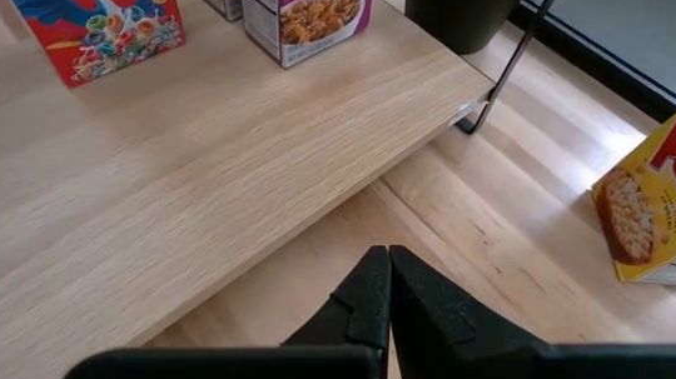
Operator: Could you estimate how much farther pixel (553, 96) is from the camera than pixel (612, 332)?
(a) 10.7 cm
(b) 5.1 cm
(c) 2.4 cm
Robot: a
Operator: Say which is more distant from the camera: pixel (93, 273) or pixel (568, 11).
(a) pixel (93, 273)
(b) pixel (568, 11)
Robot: b
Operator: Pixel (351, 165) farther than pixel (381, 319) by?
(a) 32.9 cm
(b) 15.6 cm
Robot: b
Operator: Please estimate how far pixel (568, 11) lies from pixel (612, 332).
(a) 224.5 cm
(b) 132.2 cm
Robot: a
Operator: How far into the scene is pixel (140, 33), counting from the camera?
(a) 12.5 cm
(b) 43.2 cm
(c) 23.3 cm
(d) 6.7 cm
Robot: c
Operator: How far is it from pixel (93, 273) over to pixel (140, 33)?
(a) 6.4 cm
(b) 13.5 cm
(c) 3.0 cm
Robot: b
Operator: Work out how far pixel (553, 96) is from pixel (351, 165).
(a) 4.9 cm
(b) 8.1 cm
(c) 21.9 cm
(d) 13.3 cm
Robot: c
